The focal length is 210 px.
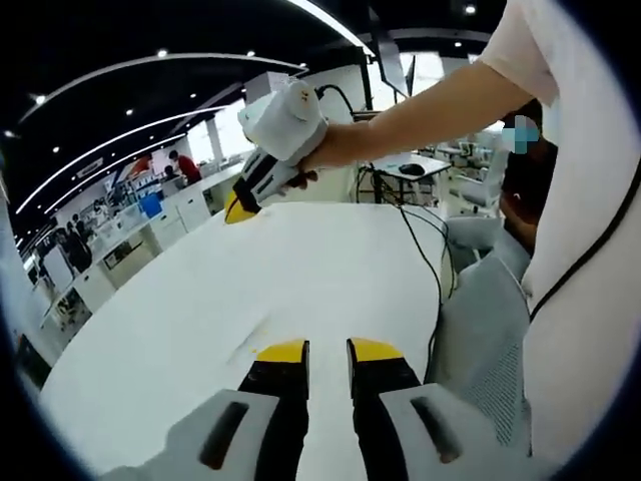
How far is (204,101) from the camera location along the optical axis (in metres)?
3.97

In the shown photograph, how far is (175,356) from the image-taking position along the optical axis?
1.160 feet

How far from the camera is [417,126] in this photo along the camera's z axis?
185mm

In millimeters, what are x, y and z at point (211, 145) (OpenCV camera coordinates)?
(-3468, -2888, 5309)

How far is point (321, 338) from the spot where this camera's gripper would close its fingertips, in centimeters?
29.3

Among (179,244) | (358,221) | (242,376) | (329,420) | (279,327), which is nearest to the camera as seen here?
(329,420)

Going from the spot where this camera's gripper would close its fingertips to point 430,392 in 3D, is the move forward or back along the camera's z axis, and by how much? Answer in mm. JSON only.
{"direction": "back", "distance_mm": 72}

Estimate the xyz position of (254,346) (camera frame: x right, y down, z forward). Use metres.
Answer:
(-0.146, 0.217, 0.381)

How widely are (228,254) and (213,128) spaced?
6.18 meters

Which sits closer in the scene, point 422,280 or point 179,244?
point 422,280

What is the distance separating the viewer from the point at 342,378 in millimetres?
302

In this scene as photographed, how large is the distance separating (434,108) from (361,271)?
0.43 metres

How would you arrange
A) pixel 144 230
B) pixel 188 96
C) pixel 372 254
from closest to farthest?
pixel 372 254, pixel 144 230, pixel 188 96

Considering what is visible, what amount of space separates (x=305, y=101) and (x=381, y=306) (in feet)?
1.31

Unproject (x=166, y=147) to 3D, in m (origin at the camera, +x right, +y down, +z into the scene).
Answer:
(-4.968, -2.902, 4.751)

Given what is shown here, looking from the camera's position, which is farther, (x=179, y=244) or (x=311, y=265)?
(x=179, y=244)

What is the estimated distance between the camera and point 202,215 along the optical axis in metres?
2.30

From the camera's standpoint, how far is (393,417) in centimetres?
4.4

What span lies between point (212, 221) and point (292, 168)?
3.424ft

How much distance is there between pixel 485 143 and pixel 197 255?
14.415 ft

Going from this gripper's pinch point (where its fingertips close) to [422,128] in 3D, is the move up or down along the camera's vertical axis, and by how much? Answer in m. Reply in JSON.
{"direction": "up", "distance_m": 0.169}

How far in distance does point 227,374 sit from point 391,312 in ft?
1.17

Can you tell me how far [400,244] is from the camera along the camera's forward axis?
604 millimetres

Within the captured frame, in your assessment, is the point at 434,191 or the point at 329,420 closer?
the point at 329,420

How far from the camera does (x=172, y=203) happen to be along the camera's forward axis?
82.72 inches

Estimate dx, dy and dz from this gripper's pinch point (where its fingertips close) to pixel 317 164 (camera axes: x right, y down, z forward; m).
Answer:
(-0.006, -0.137, 0.108)

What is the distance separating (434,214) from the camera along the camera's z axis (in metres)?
0.70
